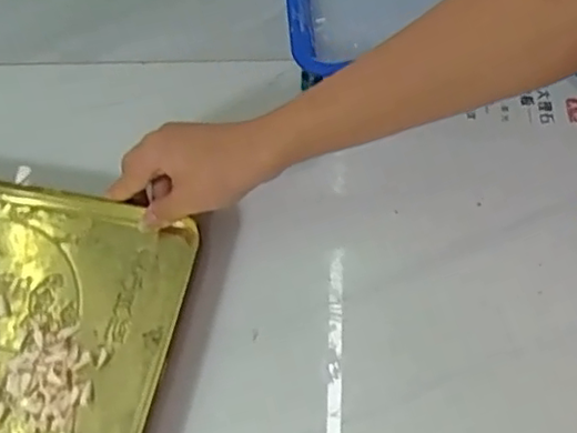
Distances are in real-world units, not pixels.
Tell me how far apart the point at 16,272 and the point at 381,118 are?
0.930 ft

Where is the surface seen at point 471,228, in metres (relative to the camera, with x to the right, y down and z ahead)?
(0.134, 0.007, 0.498)

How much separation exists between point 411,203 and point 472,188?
4.7 cm

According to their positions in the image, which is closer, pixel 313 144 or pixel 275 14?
pixel 313 144

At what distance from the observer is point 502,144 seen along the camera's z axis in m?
0.52

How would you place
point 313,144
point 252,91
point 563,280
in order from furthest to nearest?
1. point 252,91
2. point 563,280
3. point 313,144

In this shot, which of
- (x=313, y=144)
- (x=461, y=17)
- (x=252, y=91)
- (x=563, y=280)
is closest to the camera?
(x=461, y=17)

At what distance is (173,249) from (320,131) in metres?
0.15

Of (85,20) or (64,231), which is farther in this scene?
(85,20)

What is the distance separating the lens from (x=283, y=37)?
22.36 inches

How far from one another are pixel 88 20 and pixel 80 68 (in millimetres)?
45

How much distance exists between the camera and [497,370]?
1.513 feet

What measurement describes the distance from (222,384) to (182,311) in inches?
2.17

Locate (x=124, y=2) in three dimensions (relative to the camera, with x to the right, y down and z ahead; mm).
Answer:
(-142, -188, 594)

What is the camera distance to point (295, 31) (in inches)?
21.22

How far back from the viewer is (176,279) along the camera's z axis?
19.45 inches

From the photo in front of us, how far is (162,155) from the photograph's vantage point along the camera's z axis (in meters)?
0.45

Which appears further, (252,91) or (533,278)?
(252,91)

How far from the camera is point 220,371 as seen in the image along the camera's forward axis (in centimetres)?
47.8

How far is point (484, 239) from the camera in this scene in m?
0.49

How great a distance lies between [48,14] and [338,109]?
33.6 cm

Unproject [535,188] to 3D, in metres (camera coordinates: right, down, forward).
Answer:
(0.184, -0.022, 0.499)

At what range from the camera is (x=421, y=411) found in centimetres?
45.6
